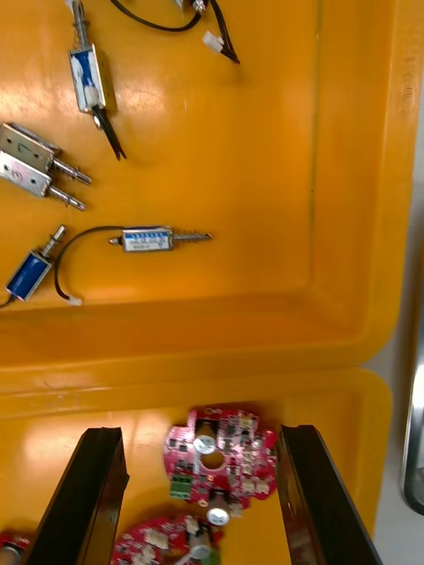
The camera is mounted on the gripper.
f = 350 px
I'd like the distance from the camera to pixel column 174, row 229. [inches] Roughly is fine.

9 in.

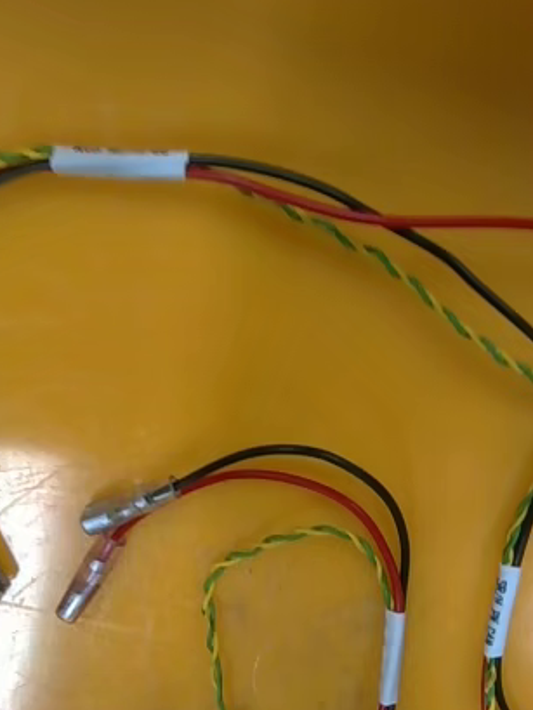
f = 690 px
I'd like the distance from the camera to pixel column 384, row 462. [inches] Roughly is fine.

6 in.

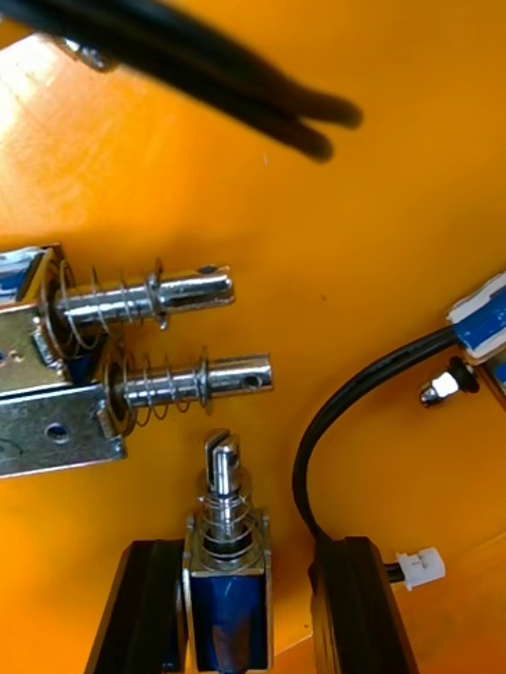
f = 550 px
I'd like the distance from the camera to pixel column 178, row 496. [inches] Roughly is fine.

4 in.

